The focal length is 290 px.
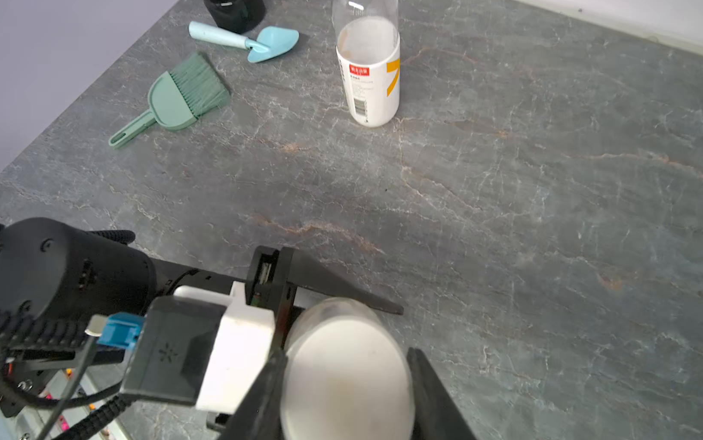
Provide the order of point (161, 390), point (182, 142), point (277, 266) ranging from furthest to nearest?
point (182, 142) > point (277, 266) > point (161, 390)

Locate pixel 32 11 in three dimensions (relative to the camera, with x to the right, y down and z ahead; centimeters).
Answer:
(-49.6, -30.0, 41.6)

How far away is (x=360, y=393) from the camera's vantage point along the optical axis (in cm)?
8.4

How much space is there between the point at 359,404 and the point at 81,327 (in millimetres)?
118

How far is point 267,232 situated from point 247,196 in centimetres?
5.8

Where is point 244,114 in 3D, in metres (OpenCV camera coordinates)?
(-0.161, -0.147, 0.420)

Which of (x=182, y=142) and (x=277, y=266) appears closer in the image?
(x=277, y=266)

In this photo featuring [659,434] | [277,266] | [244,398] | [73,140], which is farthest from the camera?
[73,140]

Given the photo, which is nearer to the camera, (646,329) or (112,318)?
(112,318)

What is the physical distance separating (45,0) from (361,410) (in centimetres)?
69.6

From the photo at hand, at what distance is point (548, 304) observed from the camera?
292mm

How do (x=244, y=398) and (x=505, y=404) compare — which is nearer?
(x=244, y=398)

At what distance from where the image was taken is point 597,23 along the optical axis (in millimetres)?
396

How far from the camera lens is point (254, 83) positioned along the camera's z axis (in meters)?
0.438

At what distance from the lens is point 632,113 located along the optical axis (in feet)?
1.123

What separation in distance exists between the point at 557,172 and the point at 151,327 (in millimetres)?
389

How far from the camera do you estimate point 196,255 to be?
14.08 inches

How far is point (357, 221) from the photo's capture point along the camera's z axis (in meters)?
0.344

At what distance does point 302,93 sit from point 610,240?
1.321 ft

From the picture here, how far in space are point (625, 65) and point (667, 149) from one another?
114 millimetres

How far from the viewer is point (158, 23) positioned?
1.709 ft

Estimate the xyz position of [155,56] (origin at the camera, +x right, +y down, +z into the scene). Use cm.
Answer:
(-35.1, -27.2, 49.0)

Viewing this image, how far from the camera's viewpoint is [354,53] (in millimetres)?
278
